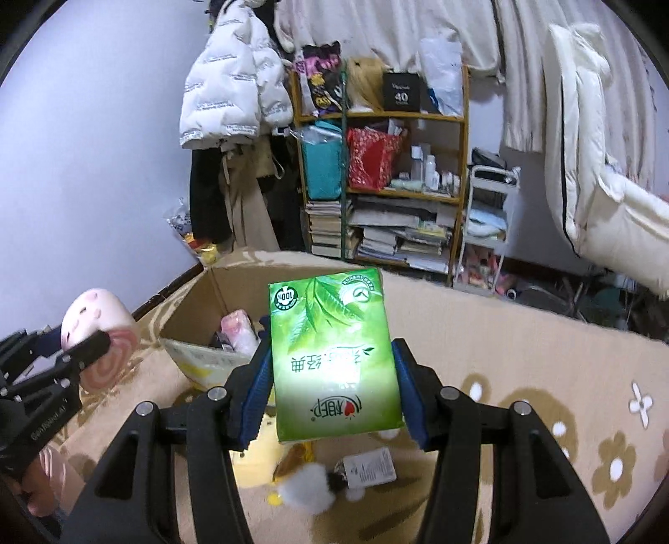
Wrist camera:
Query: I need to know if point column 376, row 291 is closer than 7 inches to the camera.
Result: yes
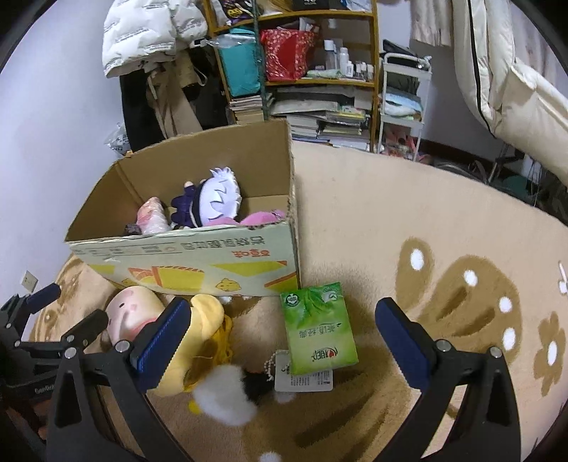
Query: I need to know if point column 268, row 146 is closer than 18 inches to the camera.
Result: yes
